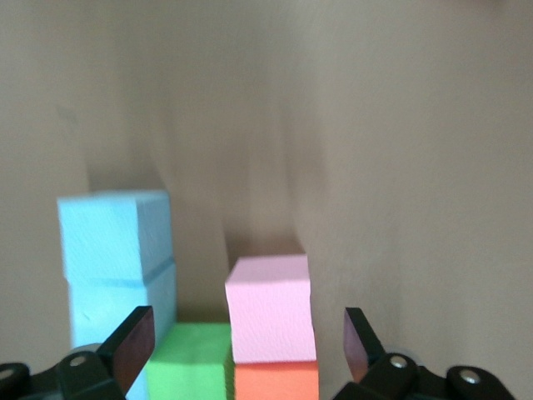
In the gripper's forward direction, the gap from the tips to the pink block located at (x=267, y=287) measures 48 millimetres.
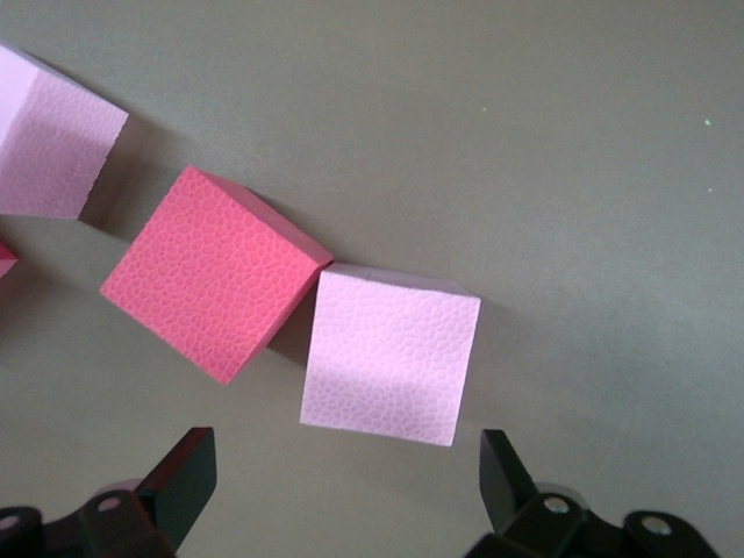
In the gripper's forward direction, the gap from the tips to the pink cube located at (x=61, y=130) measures 31 millimetres.
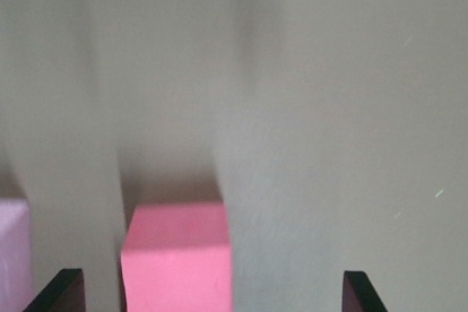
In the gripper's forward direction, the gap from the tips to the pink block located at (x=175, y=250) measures 61 millimetres.
